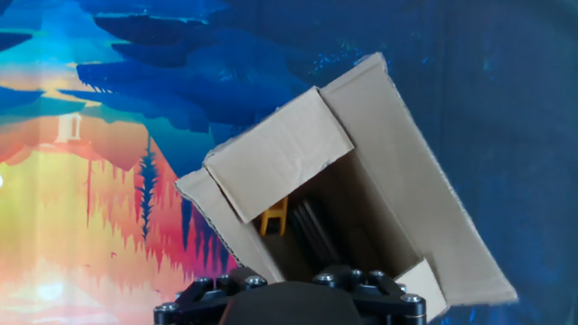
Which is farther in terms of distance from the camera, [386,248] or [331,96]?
[386,248]

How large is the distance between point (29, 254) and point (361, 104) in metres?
0.37

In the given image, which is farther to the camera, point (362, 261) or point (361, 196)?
point (362, 261)

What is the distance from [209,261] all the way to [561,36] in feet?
1.65

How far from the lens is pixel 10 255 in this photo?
420 mm

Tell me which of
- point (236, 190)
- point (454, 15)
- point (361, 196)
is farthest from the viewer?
point (454, 15)

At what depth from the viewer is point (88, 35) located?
426mm

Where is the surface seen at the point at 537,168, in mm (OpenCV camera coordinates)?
(301, 0, 503)

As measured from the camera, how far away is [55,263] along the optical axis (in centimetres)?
42.6

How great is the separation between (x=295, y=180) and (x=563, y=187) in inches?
15.34

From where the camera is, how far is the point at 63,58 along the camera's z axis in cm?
42.3

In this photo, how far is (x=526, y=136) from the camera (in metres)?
0.50

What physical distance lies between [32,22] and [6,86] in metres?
0.07

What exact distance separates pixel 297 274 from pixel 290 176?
0.19 m

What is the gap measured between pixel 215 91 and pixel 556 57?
416 millimetres

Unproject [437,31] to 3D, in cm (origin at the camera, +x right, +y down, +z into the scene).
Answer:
(17.0, -16.0, 48.0)

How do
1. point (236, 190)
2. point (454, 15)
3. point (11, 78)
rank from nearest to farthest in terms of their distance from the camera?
point (236, 190)
point (11, 78)
point (454, 15)

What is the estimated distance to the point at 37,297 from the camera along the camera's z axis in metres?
0.42

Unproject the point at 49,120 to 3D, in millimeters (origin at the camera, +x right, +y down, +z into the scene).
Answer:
(-251, -49, 422)

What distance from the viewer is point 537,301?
50.5 cm

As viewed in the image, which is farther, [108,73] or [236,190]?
[108,73]

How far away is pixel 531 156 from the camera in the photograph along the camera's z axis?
501 mm

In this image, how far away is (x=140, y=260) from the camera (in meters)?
0.44
